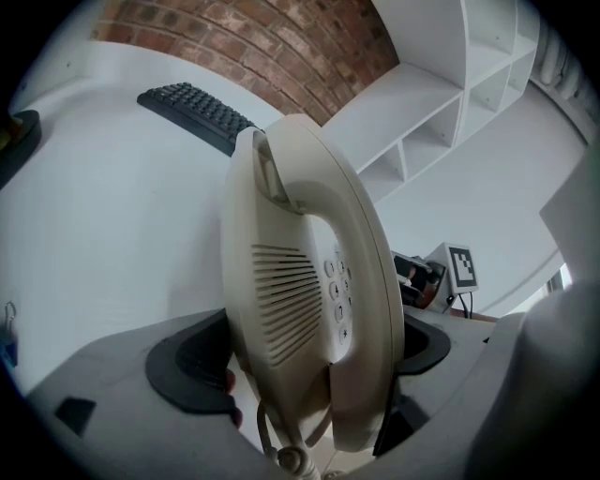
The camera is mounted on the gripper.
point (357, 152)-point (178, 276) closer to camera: Point (178, 276)
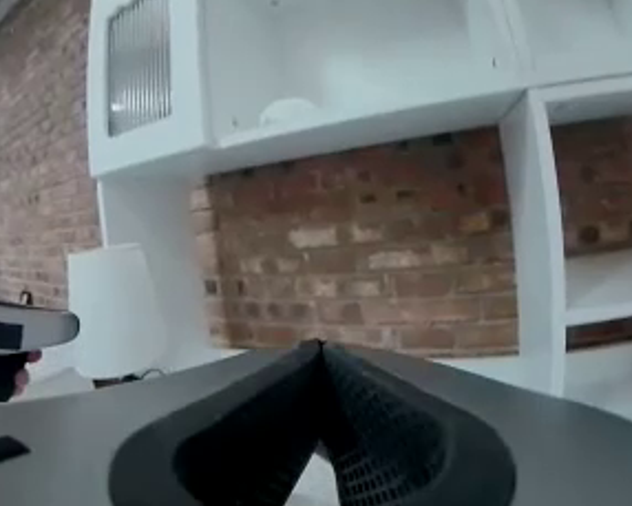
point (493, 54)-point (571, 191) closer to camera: Point (493, 54)
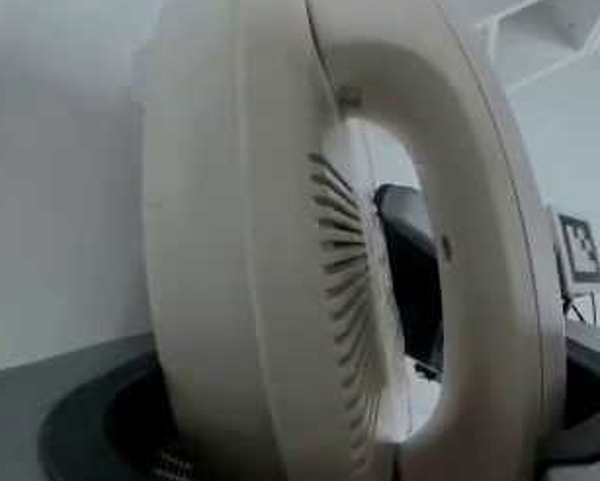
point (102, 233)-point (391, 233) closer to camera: Point (102, 233)
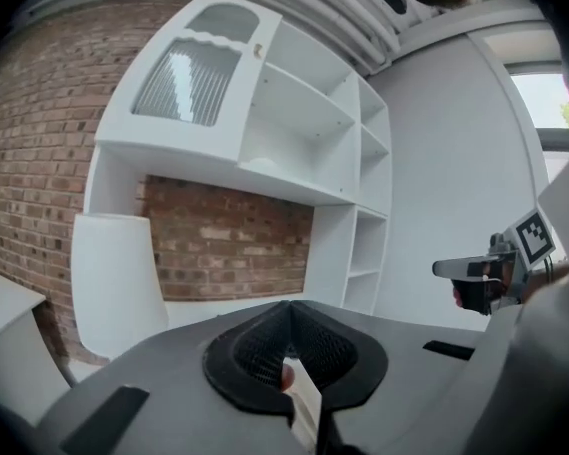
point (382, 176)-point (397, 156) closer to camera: Point (382, 176)
